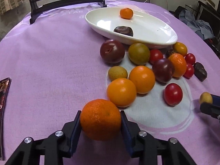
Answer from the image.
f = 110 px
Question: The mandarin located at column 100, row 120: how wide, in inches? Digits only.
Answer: 1.6

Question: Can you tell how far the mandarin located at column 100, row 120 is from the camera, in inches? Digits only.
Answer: 3.5

